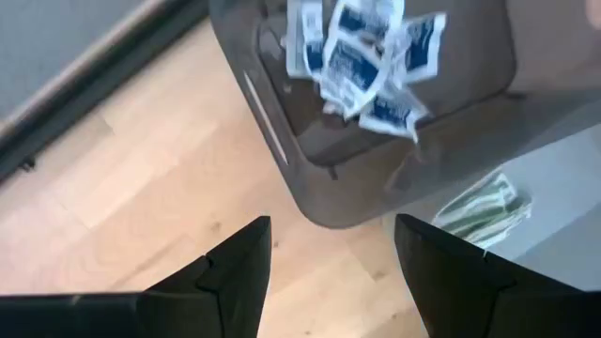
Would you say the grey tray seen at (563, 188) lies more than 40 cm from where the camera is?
No
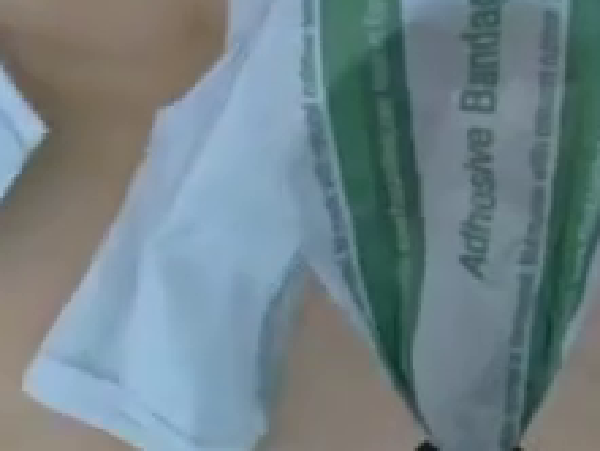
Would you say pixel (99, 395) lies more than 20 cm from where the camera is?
No
